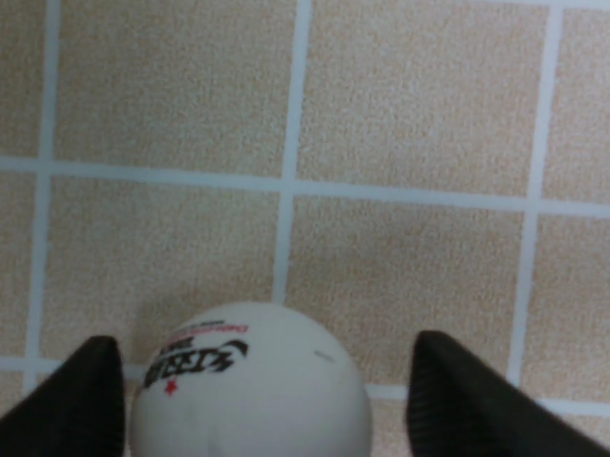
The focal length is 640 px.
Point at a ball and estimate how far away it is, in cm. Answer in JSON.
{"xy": [249, 392], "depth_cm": 8.6}
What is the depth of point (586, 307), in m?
0.12
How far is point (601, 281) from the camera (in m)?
0.12
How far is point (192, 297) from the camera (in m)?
0.12
